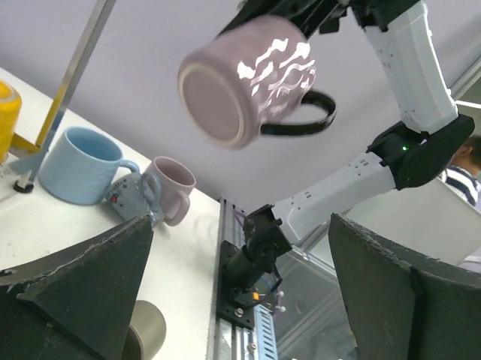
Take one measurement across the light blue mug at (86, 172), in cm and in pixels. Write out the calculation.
Actual size ≈ 12.1 cm
Edges: (68, 201), (109, 139)
Apparent size = √((109 − 68)² + (201 − 139)²) = 74 px
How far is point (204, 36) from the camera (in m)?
0.66
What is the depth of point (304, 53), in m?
0.24
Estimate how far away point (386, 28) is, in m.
0.35
